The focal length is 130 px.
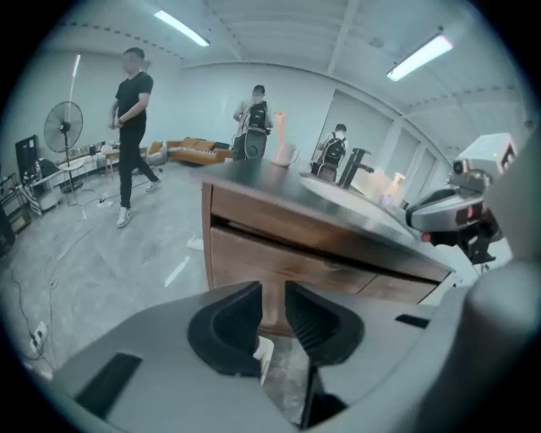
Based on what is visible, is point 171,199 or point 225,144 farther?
point 225,144

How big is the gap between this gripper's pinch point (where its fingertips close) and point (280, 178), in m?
0.250

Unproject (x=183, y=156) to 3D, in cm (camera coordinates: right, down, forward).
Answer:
(-218.2, -153.0, 255.3)

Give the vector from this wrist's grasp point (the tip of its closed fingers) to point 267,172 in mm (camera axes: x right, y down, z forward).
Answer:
(-24, -180, 224)

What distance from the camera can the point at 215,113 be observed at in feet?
8.458

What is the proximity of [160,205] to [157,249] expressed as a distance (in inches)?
29.91

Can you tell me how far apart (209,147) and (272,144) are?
159.9cm

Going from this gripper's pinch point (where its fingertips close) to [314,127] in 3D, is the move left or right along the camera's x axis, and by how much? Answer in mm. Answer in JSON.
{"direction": "right", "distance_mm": 925}

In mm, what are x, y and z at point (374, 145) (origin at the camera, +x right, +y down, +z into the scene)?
(2461, -1792, 2359)

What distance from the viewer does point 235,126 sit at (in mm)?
2698

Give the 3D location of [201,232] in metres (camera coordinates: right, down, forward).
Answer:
(-0.698, 0.131, 1.142)

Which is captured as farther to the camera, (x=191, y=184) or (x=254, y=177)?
(x=191, y=184)

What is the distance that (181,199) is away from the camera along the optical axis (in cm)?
150.3

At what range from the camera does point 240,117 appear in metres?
1.585

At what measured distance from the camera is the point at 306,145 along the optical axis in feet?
8.755

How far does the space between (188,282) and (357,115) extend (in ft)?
13.212

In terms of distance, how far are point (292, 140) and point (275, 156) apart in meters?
2.718

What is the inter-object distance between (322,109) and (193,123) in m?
3.393

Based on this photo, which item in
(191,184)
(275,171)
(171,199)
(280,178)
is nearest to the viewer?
(280,178)

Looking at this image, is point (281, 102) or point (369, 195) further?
point (369, 195)

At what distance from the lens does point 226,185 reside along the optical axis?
200 mm

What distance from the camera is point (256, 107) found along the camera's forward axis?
4.692 feet

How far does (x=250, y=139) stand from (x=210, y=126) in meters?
2.199

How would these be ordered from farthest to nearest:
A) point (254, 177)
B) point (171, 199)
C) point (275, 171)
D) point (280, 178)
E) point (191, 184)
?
1. point (191, 184)
2. point (171, 199)
3. point (275, 171)
4. point (280, 178)
5. point (254, 177)

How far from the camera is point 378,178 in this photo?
2672mm

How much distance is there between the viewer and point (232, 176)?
225 mm
